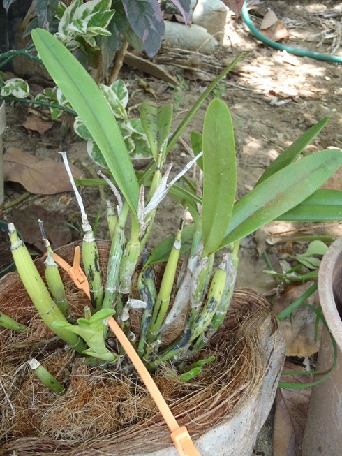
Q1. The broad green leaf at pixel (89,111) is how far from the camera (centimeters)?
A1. 71.5 cm

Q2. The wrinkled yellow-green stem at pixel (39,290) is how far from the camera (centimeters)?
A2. 73.3 cm

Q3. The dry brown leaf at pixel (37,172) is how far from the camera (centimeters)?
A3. 131.0 cm

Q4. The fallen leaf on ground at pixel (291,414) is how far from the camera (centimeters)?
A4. 101.4 cm

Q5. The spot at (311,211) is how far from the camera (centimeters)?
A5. 75.6 cm

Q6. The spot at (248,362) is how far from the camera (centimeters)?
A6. 78.4 cm

